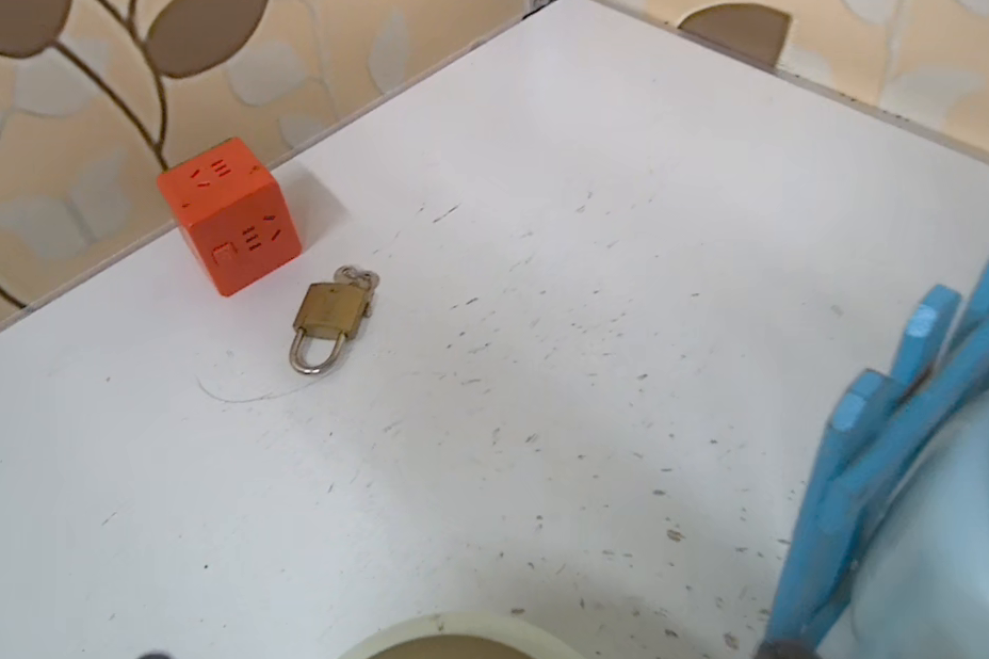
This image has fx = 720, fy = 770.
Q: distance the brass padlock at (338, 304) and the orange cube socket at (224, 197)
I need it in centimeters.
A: Roughly 9.1 cm
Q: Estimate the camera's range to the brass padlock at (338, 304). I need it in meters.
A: Roughly 0.427 m
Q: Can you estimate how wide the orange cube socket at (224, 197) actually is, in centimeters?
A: Roughly 6.1 cm
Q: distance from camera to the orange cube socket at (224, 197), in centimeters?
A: Roughly 42.8 cm
